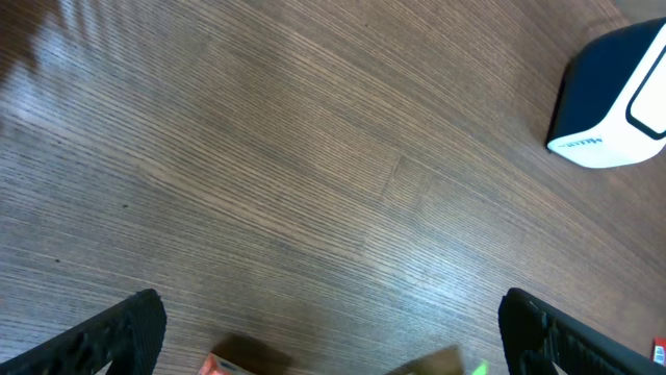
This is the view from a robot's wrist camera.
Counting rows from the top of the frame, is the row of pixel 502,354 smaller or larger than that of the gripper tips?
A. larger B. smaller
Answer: A.
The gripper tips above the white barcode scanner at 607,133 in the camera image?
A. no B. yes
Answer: A.
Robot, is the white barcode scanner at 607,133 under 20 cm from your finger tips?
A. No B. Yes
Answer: A.
